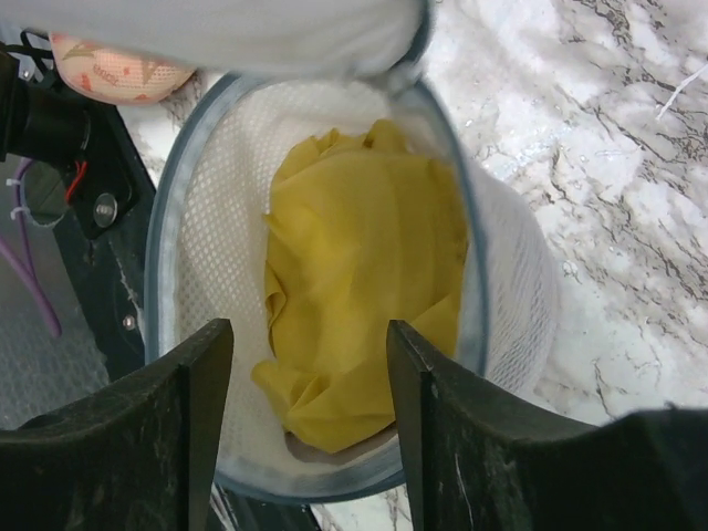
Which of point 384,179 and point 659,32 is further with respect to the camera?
point 659,32

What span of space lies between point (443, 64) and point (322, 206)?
0.543 feet

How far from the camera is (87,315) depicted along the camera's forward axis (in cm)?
41.1

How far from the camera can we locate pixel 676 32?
241mm

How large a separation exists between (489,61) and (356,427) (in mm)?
222

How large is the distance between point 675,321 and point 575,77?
13.3cm

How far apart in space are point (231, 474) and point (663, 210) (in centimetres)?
22.8

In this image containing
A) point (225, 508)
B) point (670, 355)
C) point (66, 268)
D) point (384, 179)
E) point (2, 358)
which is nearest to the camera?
point (384, 179)

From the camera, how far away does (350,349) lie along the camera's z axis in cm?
16.5

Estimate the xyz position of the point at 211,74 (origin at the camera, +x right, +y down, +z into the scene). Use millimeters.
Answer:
(-112, -149, 369)

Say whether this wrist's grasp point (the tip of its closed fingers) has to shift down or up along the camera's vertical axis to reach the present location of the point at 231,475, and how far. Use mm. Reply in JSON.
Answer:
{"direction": "down", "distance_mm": 47}

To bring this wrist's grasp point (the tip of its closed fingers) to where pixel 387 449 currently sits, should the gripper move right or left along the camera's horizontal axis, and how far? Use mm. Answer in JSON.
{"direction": "right", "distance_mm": 25}

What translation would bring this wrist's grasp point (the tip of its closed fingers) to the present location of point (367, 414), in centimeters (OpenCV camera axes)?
(1.9, 3.0, 1.1)

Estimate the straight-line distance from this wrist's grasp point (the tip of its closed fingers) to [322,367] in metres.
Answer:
0.03

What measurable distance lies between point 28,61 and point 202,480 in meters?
0.52

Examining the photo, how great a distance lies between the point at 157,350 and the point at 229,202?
0.07m

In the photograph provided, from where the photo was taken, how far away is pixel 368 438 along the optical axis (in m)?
0.16

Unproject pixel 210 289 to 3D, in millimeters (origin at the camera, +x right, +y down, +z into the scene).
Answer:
(-58, 10, 190)

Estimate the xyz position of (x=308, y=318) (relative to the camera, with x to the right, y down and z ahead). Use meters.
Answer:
(-0.018, 0.020, 0.181)

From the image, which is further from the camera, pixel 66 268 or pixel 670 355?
pixel 66 268

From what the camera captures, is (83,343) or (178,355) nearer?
(178,355)

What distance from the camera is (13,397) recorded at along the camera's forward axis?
1.494ft

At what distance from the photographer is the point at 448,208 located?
0.556 feet

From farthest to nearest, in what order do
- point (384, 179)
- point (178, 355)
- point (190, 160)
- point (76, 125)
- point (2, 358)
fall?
point (2, 358), point (76, 125), point (190, 160), point (384, 179), point (178, 355)

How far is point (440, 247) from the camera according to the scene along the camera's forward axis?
168 millimetres

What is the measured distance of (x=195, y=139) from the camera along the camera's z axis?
0.20 metres

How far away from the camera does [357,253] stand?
0.544ft
